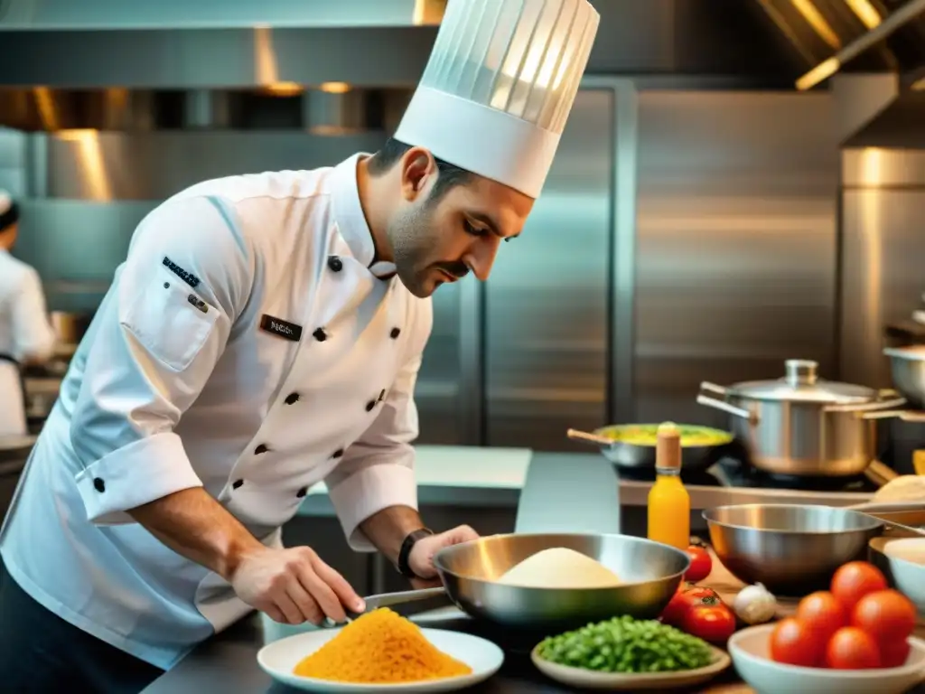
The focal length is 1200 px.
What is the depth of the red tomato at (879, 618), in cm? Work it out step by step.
Edges: (851, 614), (916, 614)
Physical span ≈ 6.7 cm
Apparent span = 916 − 851 = 65 px
Depth = focal length × physical span ÷ apparent span = 1200 × 6.7 ÷ 65 = 123.7 cm
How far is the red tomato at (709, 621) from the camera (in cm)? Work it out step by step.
Edges: (683, 624), (736, 624)
Physical span ≈ 6.4 cm
Apparent span = 736 − 683 = 53 px
Depth = focal length × physical span ÷ apparent span = 1200 × 6.4 ÷ 53 = 144.9 cm
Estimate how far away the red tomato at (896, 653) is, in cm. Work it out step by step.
Edges: (879, 651), (909, 651)
Physical span ≈ 3.1 cm
Apparent span = 909 − 879 = 30 px
Depth = focal length × physical span ÷ apparent span = 1200 × 3.1 ÷ 30 = 124.0 cm
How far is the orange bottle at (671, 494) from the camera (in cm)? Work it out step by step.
Edges: (671, 422), (668, 545)
Physical span ≈ 18.8 cm
Apparent span = √((671 − 668)² + (545 − 422)²) = 123 px
Depth = focal length × physical span ÷ apparent span = 1200 × 18.8 ÷ 123 = 183.4 cm
